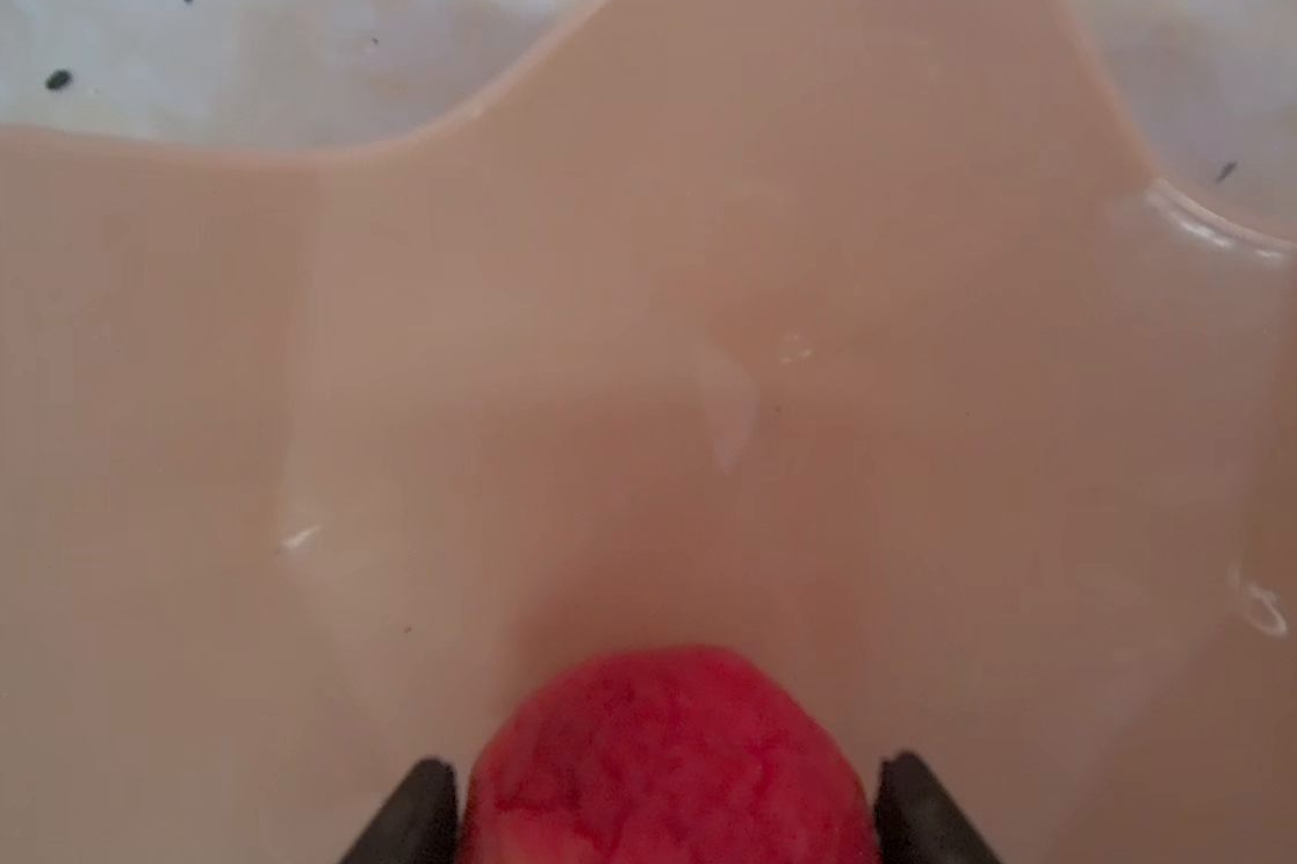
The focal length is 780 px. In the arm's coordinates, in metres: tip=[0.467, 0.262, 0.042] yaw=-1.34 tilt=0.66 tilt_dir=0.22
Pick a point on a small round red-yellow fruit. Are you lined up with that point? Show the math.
Small round red-yellow fruit: pixel (670, 849)
Spot straight below the gripper: (652, 800)
Gap right in the image ≈ 0.001 m
Gap up in the image ≈ 0.004 m
Image right, in the arm's axes = (cos(yaw), sin(yaw)) = (cos(-1.34), sin(-1.34)) = (0.229, -0.973)
Image up, in the arm's axes = (-sin(yaw), cos(yaw)) = (0.973, 0.229)
Move = gap right × image right + gap up × image up = 0.001 × (0.229, -0.973) + 0.004 × (0.973, 0.229) = (0.004, 0.000) m
New position = tip + move = (0.467, 0.262) + (0.004, 0.000) = (0.471, 0.262) m
Distance to move = √(0.004² + 0.000²) = 0.004 m
Lined up (within 0.02 m)? 0.004 < 0.02, so yes
